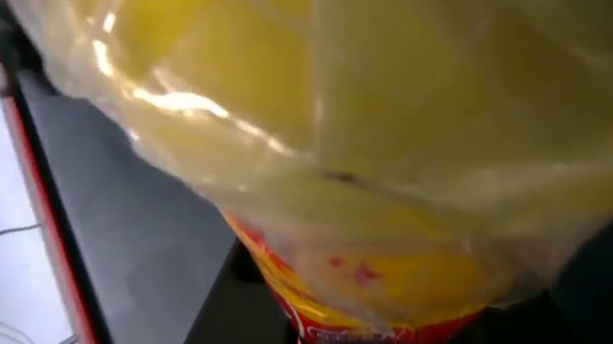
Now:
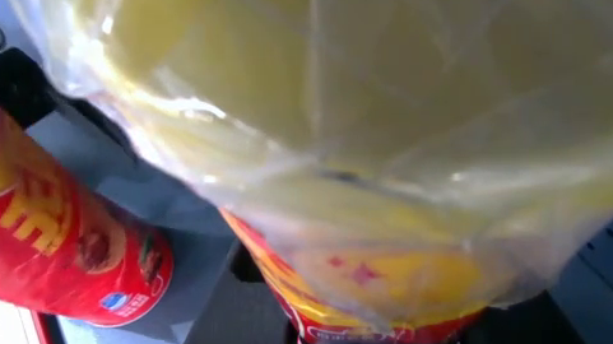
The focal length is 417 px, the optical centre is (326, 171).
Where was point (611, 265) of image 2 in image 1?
out of view
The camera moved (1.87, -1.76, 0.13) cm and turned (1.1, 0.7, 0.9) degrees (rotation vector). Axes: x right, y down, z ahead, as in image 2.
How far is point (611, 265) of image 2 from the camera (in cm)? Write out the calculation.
In image 1: out of view, so can't triangulate
Depth by eye ≈ 24.7 cm
